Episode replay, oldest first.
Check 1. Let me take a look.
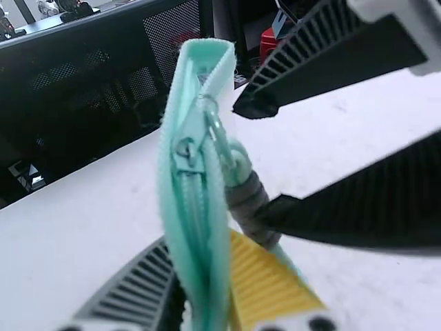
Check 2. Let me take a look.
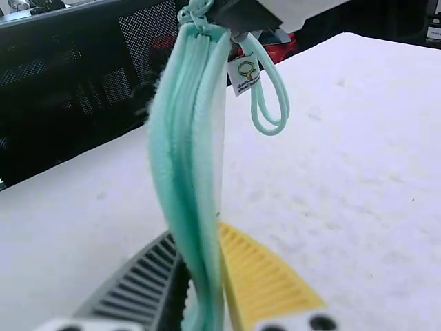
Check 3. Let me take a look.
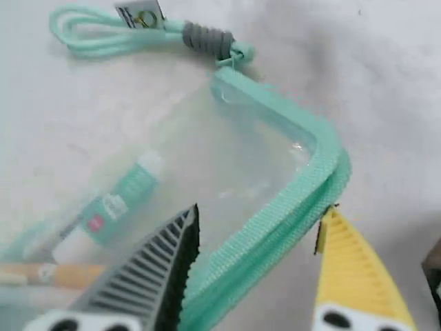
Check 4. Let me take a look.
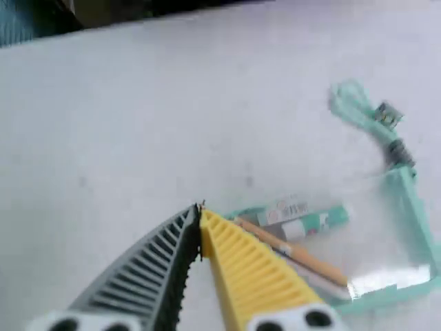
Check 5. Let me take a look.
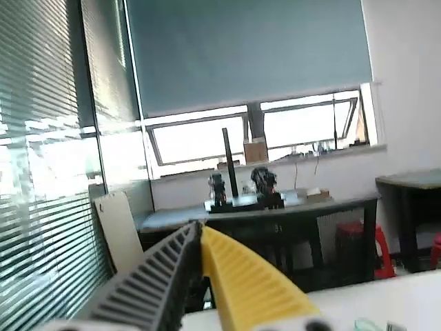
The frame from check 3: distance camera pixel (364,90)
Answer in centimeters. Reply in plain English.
Roughly 21.1 cm from the viewpoint.
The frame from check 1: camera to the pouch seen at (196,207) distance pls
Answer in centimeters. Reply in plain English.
Close to 9.2 cm.
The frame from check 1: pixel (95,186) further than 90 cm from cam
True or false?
false
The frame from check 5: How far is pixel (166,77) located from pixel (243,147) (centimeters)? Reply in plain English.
roughly 73.7 cm
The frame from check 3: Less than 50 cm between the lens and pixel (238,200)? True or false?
true
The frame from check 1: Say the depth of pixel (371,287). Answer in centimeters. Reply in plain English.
24.7 cm.
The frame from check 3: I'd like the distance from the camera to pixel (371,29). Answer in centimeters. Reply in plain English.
I'd estimate 21.6 cm.
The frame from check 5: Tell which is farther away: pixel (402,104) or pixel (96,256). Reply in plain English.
I'd go with pixel (402,104).
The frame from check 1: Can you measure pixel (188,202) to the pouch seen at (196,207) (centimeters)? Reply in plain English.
The distance is about 0.3 cm.
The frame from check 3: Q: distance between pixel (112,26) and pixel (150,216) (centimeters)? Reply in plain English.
About 14.5 cm, straight-line.
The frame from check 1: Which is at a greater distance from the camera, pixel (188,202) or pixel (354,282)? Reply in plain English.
It would be pixel (354,282).
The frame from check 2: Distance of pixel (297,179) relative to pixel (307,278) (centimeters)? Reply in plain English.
Straight line: 12.3 cm.
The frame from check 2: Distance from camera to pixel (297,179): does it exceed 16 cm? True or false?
true
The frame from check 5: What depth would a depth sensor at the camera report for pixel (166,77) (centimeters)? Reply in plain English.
Around 220.8 cm.
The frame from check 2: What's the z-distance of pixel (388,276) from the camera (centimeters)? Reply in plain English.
Pixel (388,276) sits about 25.2 cm away.
